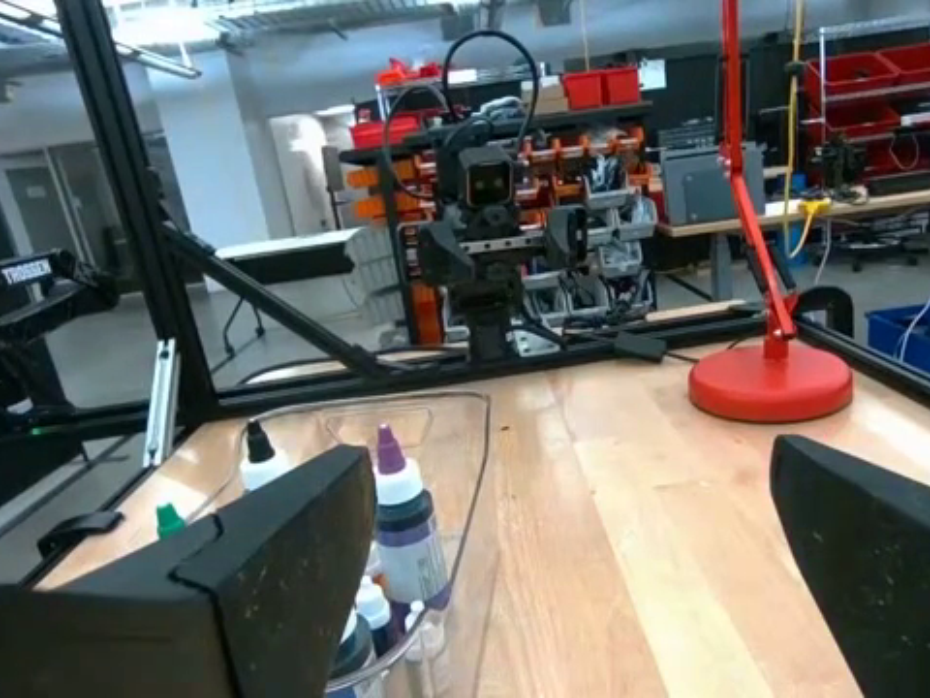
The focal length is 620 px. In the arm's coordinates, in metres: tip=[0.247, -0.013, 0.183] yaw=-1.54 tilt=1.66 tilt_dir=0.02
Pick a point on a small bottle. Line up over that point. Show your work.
Small bottle: pixel (262, 462)
Going straight down, the gripper lands: below the picture
Error right in the picture ~ -0.180 m
Error up in the picture ~ 0.242 m
Picture right, in the arm's axes = (cos(yaw), sin(yaw)) = (cos(-1.54), sin(-1.54)) = (0.031, -1.000)
Picture up, in the arm's axes = (-sin(yaw), cos(yaw)) = (1.000, 0.031)
Move = error right * picture right + error up * picture up = -0.180 * (0.031, -1.000) + 0.242 * (1.000, 0.031) = (0.236, 0.188) m
Goal = tip + move = (0.247, -0.013) + (0.236, 0.188) = (0.483, 0.175) m
Distance to move = sqrt(0.236**2 + 0.188**2) = 0.302 m
Lined up before moving (within 0.02 m)? 0.302 >= 0.02, so no
